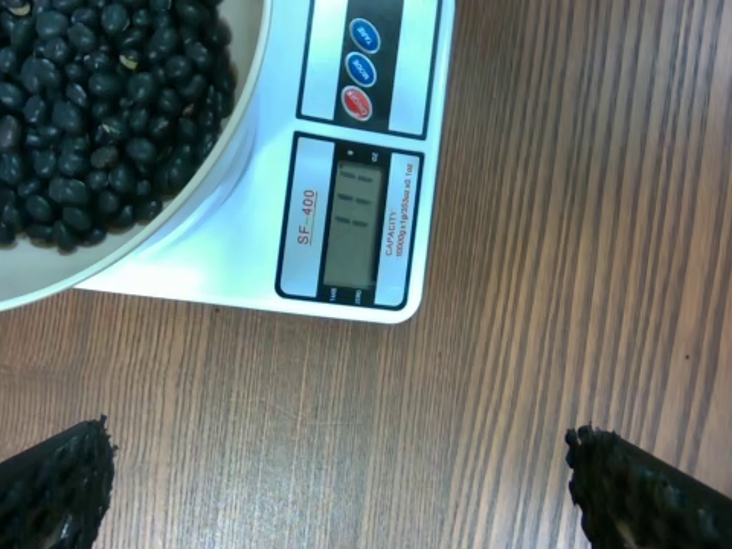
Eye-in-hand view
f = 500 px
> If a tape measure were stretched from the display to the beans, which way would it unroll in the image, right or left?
left
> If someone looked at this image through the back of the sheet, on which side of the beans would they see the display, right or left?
left
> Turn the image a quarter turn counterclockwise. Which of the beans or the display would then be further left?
the beans
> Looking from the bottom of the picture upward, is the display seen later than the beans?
no
